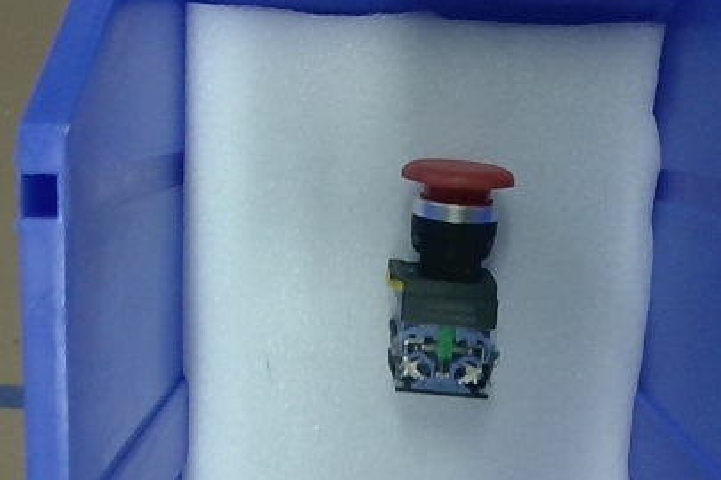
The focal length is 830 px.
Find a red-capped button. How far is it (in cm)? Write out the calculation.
Pixel: (454, 182)
Endpoints: (407, 178), (512, 186)
Apparent size = √((512 - 407)² + (186 - 178)²) = 105 px
Real size ≈ 3.4 cm
Depth = focal length × real size / apparent size = 830 × 3.4 / 105 = 26.9 cm
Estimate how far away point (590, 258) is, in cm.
30.4
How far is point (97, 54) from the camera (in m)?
0.210
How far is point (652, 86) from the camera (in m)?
0.294
